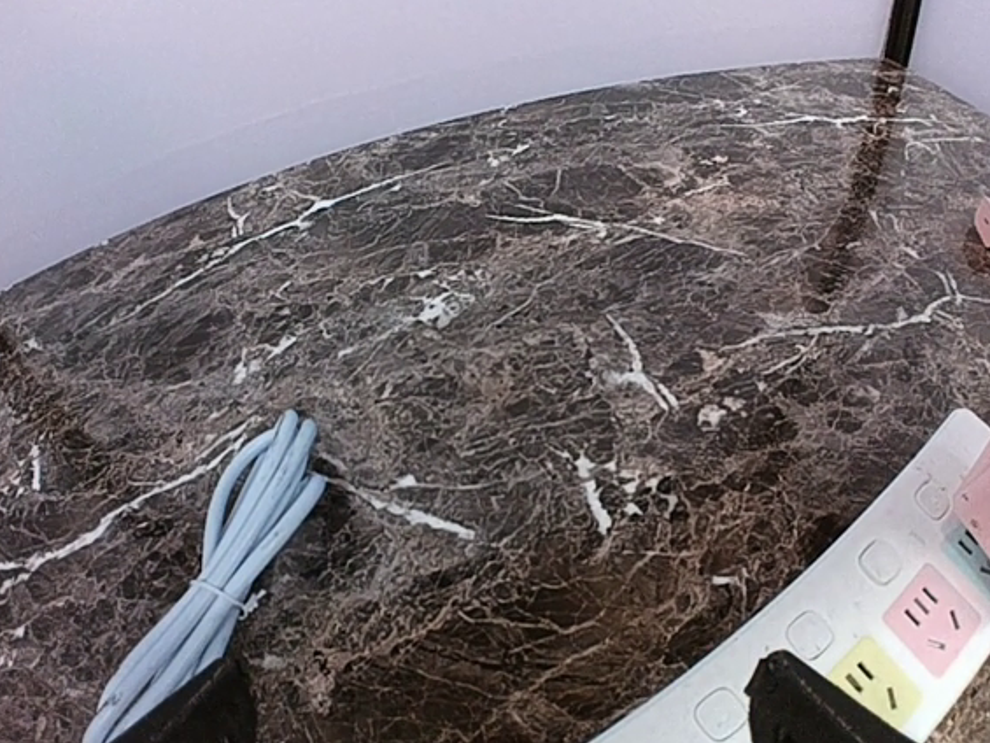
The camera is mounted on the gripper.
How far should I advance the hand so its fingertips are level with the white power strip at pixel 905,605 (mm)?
62 millimetres

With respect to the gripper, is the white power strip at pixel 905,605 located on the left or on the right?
Right

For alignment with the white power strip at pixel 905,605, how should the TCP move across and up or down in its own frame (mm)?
144 millimetres right, then 56 millimetres down

